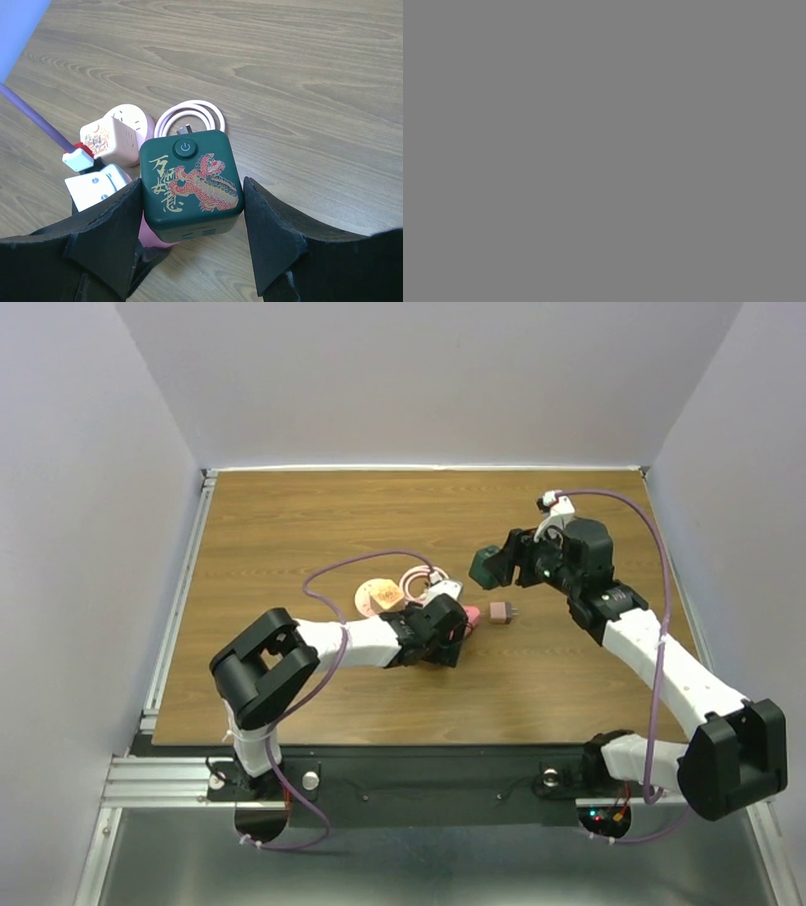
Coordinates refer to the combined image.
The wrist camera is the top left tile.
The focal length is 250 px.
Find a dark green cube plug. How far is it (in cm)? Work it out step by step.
Position in the image: (189, 182)
Edge pixels: (143, 195), (238, 176)
Size in the image = sqrt((238 - 143)**2 + (195 - 176)**2) = 97 px
Actual size ~ 5.5 cm
Depth = focal length * actual size / size in the image = 250 * 5.5 / 97 = 14.2 cm
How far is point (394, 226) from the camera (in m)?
0.27
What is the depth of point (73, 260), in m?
0.07
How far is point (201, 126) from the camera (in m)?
0.38
